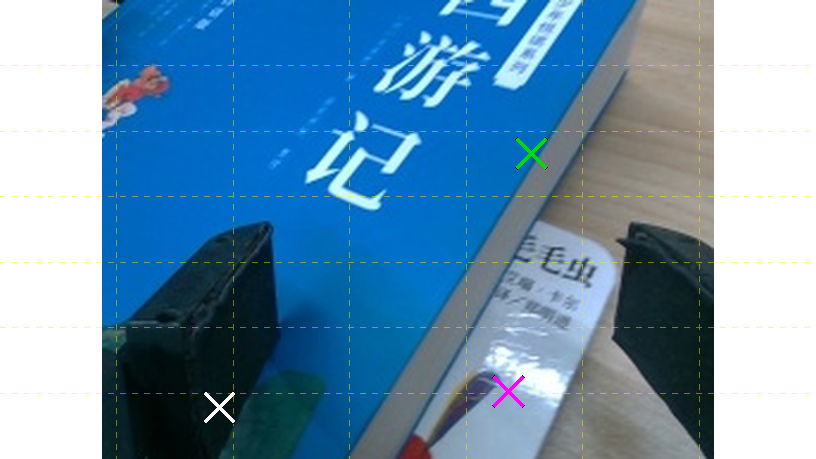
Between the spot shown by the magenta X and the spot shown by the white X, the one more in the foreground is the spot shown by the white X.
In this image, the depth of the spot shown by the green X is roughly 11 centimetres.
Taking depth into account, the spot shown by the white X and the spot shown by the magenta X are 7 centimetres apart.
